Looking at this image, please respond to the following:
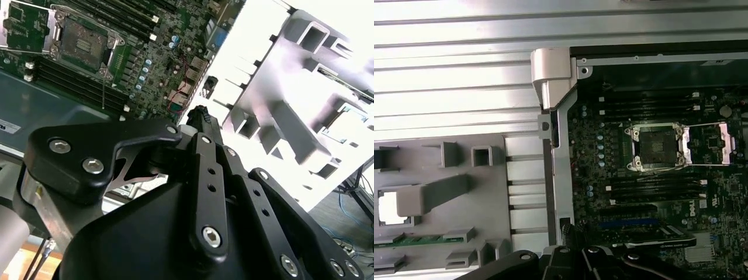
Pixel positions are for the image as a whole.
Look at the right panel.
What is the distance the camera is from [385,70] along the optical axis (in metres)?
0.38

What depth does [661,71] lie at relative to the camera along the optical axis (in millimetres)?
261

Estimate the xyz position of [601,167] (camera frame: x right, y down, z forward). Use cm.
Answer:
(6.4, 3.7, 36.2)

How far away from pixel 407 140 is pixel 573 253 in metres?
0.37

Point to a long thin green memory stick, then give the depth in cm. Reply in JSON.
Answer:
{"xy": [421, 238], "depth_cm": 35.5}

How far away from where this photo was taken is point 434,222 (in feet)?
1.21

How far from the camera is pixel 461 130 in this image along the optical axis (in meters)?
0.38

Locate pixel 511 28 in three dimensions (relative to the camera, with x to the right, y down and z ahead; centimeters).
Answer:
(-8.2, -19.2, 38.6)

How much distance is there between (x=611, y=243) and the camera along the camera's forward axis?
0.30 m

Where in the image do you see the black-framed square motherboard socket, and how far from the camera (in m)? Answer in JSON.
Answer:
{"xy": [654, 146], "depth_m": 0.363}

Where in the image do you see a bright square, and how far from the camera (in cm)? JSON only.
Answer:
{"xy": [388, 207], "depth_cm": 35.3}

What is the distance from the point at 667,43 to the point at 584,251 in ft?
0.66

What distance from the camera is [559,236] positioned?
0.21m

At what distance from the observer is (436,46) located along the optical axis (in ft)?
1.26

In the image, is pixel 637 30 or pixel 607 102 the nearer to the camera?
pixel 607 102

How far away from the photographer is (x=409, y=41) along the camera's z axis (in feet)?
1.26

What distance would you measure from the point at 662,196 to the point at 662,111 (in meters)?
0.13

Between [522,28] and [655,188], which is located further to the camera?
[522,28]

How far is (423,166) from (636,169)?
1.119 feet

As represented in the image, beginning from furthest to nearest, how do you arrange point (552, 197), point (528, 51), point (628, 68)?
point (528, 51), point (552, 197), point (628, 68)
